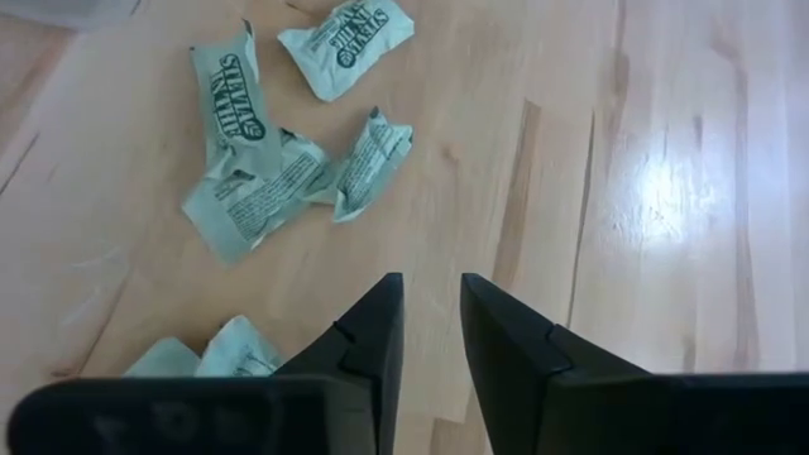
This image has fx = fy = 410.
How far must you still advance to be level with the rectangular packet near (x=360, y=178)? Round it.
=> about 2 inches
Which side of the fingers is the rectangular packet near (x=360, y=178) on, and how far over? Round it.
=> left: 1 inch
